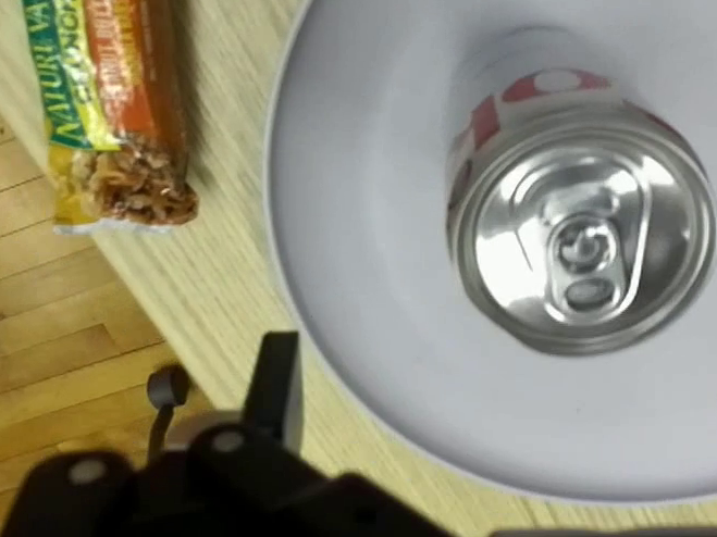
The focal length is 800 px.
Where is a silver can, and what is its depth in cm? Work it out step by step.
Pixel: (579, 203)
Edge pixels: (469, 296), (647, 110)
Apparent size = √((647 − 469)² + (296 − 110)²) = 257 px
Real size ≈ 5.2 cm
Distance from the camera = focal length × real size / apparent size = 800 × 5.2 / 257 = 16.2 cm
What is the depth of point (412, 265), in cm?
28.6
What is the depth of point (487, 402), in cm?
30.8
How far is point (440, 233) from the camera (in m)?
0.280
